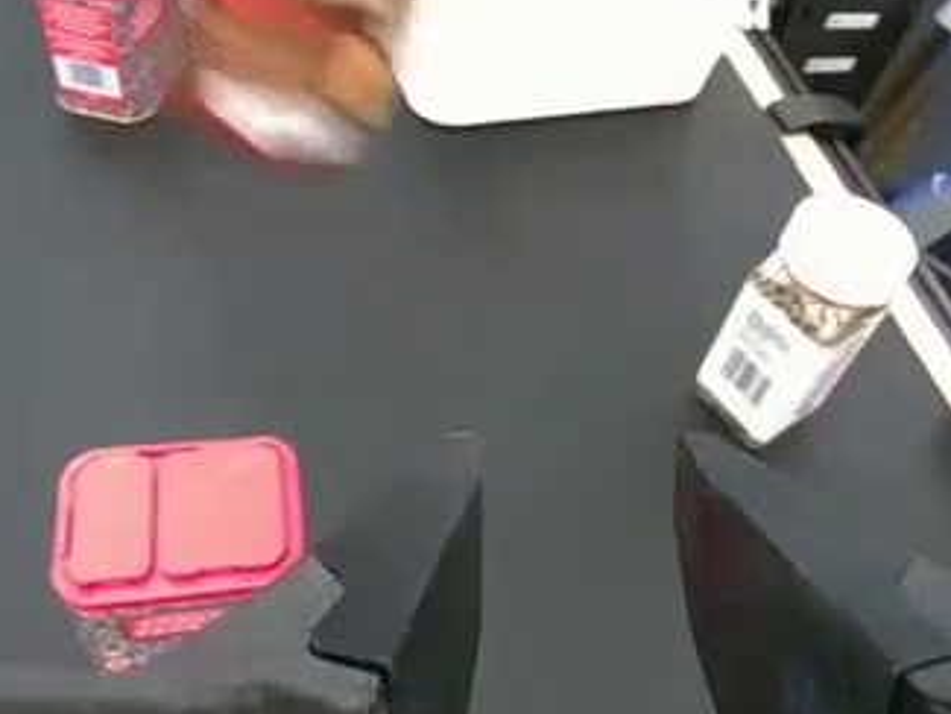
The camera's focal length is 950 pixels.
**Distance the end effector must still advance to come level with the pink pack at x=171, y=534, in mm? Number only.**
128

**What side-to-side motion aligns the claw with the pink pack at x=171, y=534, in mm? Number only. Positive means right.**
-99

